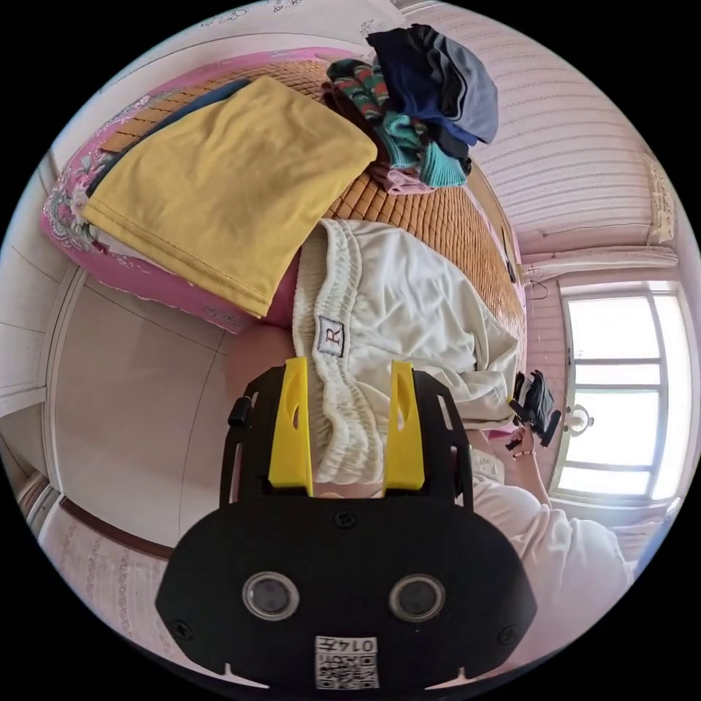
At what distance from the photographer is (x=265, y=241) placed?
0.15 m

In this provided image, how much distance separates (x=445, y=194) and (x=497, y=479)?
77.3 centimetres

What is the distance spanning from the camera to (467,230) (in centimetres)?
55.2

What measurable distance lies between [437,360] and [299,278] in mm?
256

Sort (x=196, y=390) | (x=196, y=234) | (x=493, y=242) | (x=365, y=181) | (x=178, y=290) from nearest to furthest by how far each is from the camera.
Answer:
(x=196, y=234) < (x=178, y=290) < (x=365, y=181) < (x=196, y=390) < (x=493, y=242)

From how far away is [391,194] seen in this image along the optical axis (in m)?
0.31

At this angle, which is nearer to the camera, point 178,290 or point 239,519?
point 239,519

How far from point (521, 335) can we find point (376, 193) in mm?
1285

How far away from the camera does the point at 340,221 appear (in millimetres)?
231

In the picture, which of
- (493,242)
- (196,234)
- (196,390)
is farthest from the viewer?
(493,242)

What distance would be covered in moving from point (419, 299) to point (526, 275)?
5.324ft

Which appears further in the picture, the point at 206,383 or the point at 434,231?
the point at 206,383

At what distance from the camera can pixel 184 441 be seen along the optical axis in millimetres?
468

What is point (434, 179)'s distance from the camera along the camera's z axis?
0.836 feet

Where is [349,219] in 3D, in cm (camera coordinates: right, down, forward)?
(-0.5, -20.2, 26.2)

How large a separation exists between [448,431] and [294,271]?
0.22 meters

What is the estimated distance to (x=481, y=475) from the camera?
1.085ft

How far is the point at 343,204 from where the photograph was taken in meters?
0.25

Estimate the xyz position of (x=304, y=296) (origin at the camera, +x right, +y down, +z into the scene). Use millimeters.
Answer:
(-52, -66, 211)

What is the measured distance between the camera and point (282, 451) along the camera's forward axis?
68mm

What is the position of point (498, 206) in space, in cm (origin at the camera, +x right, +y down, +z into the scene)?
(111.4, -115.6, 106.9)

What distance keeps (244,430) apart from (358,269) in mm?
212
